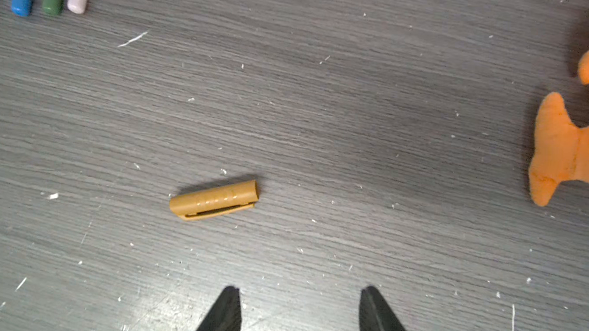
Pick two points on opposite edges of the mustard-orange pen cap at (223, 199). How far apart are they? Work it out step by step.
Actual size: about 5.9 cm
Opposite edges: (171, 211), (259, 192)
Apparent size = sqrt((259 - 171)^2 + (211 - 192)^2) = 90 px
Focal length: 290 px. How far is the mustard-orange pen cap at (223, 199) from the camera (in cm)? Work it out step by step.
Distance from the camera = focal length * actual size / apparent size = 290 * 5.9 / 90 = 19.0 cm
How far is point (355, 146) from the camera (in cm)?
20.2
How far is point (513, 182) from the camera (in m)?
0.196
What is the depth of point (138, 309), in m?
0.196
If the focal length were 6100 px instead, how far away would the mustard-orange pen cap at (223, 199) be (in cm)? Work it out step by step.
Distance from the camera = focal length * actual size / apparent size = 6100 * 5.9 / 90 = 399.9 cm
